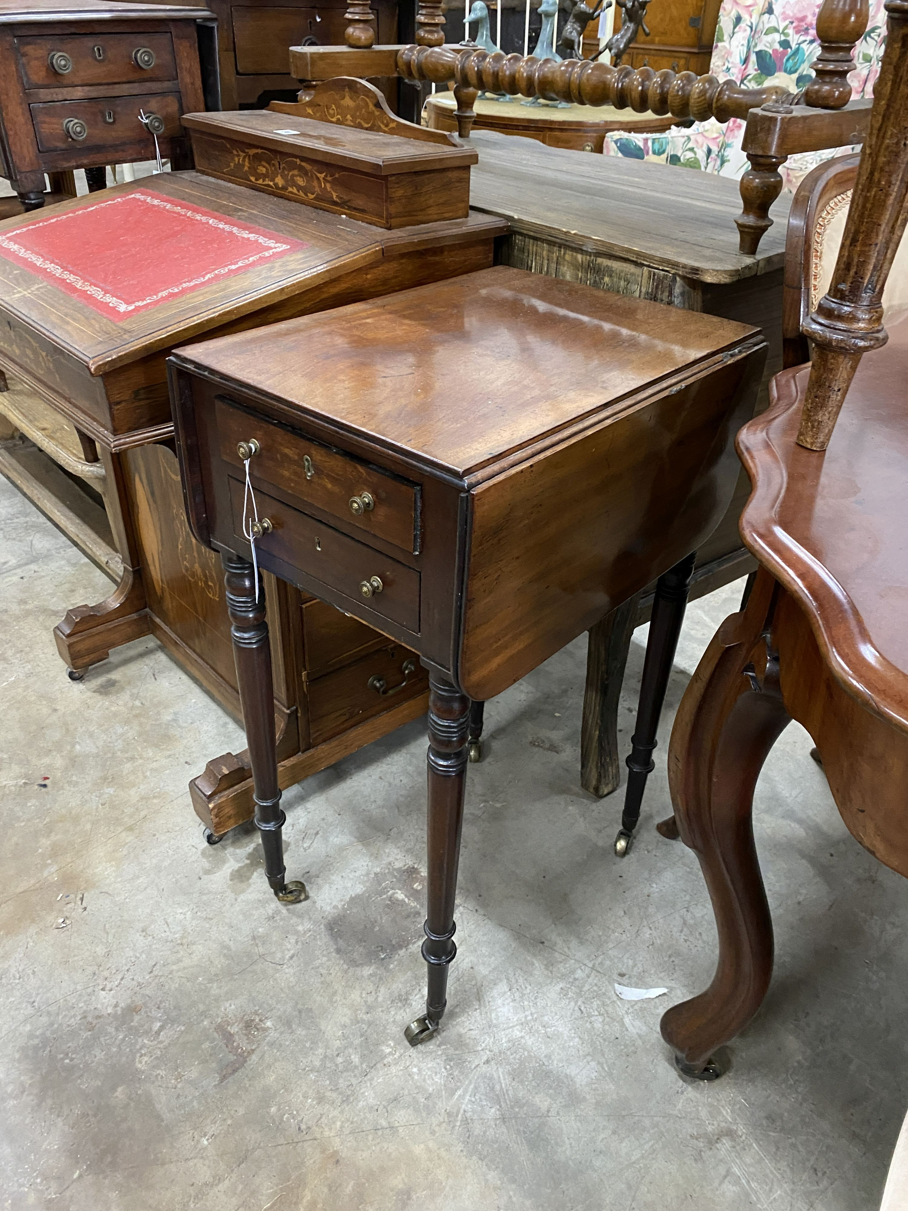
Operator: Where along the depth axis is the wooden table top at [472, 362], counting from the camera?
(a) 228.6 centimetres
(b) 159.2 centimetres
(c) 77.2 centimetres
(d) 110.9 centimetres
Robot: b
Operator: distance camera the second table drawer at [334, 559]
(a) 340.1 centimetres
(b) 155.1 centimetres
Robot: b
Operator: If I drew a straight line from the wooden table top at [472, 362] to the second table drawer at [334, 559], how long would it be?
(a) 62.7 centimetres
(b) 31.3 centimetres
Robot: b
